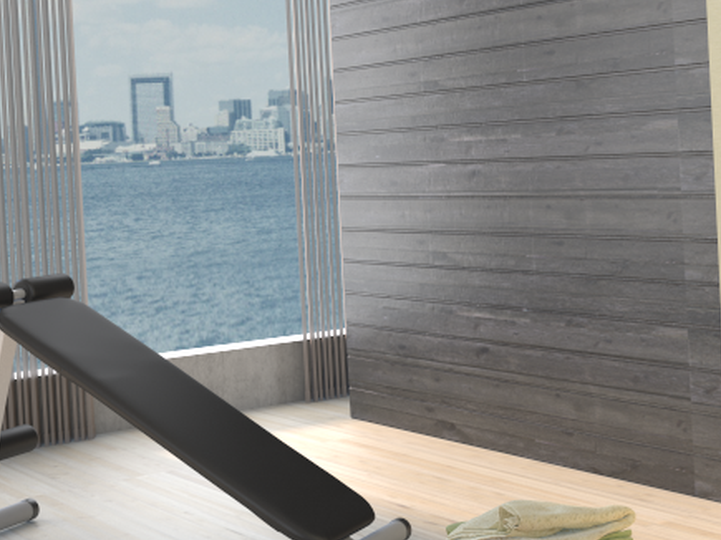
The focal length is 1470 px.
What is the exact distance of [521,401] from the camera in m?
4.98

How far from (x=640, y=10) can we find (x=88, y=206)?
31565mm

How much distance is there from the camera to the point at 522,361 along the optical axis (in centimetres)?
496

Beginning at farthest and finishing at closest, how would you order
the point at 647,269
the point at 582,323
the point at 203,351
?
the point at 203,351
the point at 582,323
the point at 647,269

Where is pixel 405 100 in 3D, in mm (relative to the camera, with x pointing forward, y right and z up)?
(5441, 165, 629)

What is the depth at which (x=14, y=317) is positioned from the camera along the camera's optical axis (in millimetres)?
4120

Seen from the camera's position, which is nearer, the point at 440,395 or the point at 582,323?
the point at 582,323

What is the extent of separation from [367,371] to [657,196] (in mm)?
1861

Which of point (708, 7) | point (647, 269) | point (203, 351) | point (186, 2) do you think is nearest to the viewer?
point (708, 7)

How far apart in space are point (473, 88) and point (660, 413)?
1.37 m

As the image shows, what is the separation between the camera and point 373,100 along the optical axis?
18.5 feet

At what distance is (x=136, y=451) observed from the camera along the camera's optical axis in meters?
5.62

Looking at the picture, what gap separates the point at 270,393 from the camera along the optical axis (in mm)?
6409

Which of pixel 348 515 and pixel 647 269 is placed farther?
pixel 647 269

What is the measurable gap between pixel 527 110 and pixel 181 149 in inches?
1205

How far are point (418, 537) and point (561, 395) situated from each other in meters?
0.91

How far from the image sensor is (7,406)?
19.2ft

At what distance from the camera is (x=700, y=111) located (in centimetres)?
411

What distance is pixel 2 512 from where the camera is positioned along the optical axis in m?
4.52

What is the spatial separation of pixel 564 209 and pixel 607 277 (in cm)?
29

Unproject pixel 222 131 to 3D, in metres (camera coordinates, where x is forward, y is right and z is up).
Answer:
(34.92, -3.18, 3.25)

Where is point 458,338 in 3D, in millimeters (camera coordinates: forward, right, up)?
(5288, 351, -246)

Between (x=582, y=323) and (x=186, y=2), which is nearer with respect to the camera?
(x=582, y=323)
